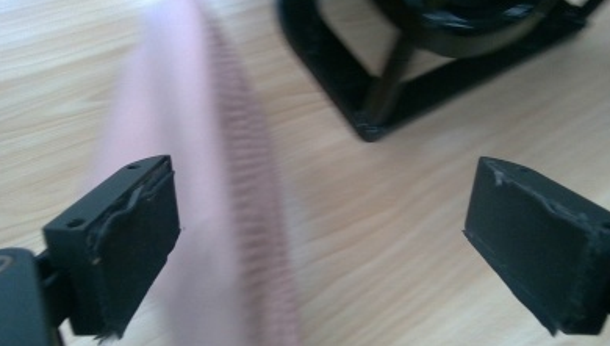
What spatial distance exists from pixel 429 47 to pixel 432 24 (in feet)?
0.041

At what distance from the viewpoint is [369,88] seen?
0.841 feet

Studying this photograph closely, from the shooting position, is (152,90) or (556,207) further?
(152,90)

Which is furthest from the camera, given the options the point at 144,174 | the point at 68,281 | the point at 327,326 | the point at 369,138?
the point at 369,138

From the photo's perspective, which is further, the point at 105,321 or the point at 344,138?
the point at 344,138

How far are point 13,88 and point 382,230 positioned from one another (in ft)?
0.917

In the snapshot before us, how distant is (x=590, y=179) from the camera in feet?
0.838

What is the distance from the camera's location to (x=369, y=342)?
19.1 centimetres

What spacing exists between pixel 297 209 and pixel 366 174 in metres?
0.056

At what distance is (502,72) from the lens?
11.48 inches

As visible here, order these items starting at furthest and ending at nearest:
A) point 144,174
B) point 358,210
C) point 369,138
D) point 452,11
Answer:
point 369,138 > point 358,210 > point 452,11 > point 144,174

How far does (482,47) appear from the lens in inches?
6.82

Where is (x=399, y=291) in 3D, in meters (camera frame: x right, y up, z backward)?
(0.057, -0.072, -0.205)

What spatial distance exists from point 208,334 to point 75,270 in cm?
13.1

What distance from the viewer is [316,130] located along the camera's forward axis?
0.252m

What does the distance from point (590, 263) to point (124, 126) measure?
253mm

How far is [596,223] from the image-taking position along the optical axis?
6.4 cm

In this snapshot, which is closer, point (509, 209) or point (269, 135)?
point (509, 209)

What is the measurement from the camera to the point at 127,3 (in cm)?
29.0

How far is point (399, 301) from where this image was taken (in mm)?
203

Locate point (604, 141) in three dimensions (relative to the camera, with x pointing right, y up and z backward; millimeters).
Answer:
(241, 25, -273)

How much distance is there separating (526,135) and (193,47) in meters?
0.265

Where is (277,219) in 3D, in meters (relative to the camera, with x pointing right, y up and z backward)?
(-0.018, -0.030, -0.218)
